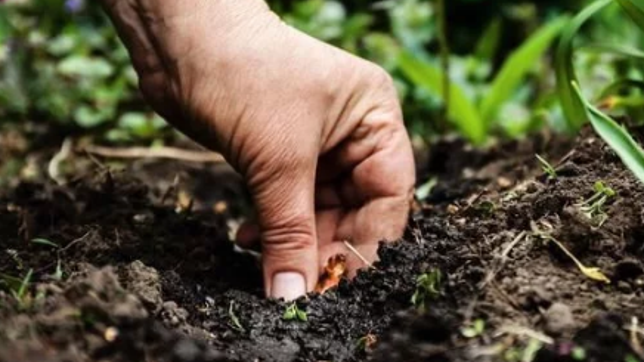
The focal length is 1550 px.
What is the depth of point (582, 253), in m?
0.59
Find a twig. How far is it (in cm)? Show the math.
Location: (155, 154)
Edges: (81, 149), (222, 157)
Span in the image = √((222 - 81)² + (157 - 149)²) = 141 px
Actual span ≈ 8.4 cm
Distance from the camera = focal length · actual span / span in the image = 1550 · 8.4 / 141 = 92.3 cm
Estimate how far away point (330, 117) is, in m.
0.68
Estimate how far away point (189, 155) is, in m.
0.92
